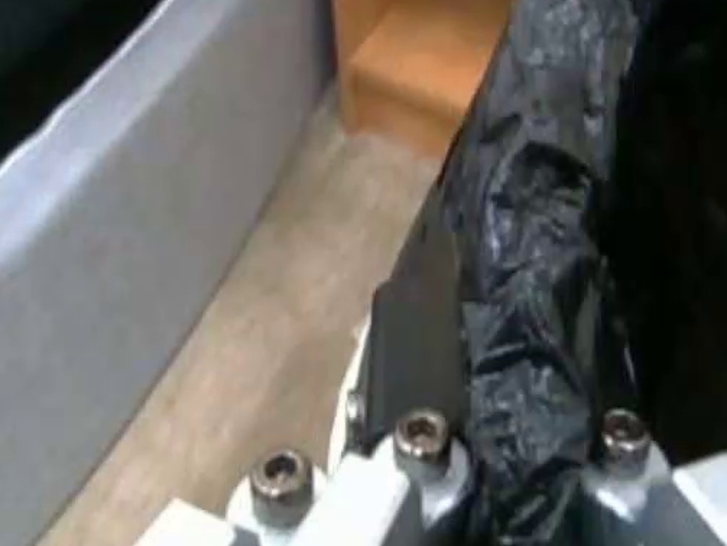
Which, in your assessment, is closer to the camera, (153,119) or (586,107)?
(586,107)

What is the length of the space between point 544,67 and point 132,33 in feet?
1.501

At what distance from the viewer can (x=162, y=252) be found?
1.802 ft

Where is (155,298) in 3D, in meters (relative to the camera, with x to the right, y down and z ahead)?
(-0.158, 0.014, 0.554)

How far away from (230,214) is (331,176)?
0.389ft

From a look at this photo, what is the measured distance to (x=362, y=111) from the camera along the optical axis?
2.374 feet

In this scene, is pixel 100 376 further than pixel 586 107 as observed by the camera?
Yes

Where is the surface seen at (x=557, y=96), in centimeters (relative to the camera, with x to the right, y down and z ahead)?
(3.4, -2.3, 12.1)

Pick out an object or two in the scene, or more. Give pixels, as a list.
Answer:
- black bag (526,224)

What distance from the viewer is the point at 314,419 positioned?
554 mm

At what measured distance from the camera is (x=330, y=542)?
8.0cm

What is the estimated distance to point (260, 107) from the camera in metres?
0.632

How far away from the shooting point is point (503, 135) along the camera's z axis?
0.121 metres

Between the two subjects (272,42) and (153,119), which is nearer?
(153,119)

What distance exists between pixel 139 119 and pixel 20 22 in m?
0.083

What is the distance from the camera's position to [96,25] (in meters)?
0.497

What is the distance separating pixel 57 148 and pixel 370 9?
1.109ft

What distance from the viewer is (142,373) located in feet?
1.844
